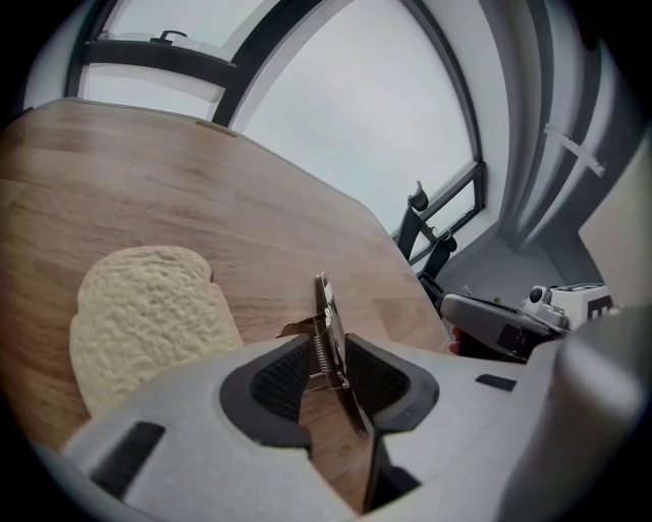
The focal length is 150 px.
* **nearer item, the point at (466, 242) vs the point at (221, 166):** point at (221, 166)
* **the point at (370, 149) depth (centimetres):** 78.7
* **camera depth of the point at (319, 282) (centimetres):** 17.9
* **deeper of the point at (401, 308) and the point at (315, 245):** point at (401, 308)
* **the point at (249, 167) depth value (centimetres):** 25.2
